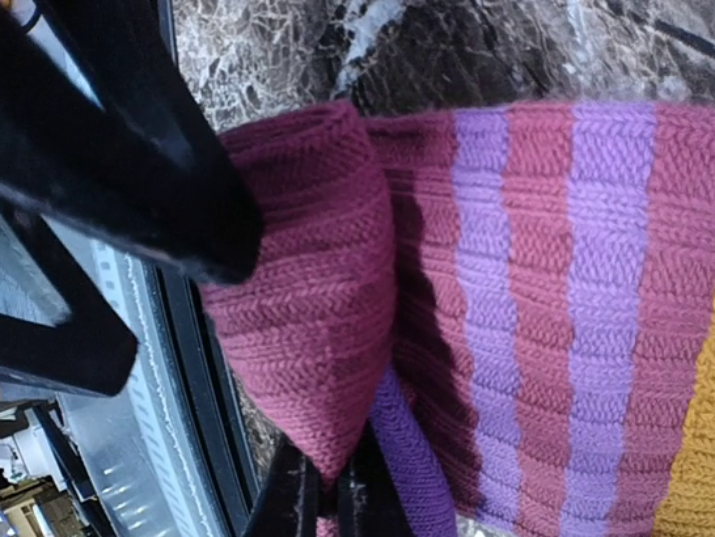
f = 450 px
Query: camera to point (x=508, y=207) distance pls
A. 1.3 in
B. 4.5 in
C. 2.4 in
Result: C
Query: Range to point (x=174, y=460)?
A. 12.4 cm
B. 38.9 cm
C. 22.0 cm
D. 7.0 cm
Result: C
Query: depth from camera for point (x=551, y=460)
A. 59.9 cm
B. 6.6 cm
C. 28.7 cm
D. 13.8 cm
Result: B
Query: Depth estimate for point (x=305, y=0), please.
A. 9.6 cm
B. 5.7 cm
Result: A
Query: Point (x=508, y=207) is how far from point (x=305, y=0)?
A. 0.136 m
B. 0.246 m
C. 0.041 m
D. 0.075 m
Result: D
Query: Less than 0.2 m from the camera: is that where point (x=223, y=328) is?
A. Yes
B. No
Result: A
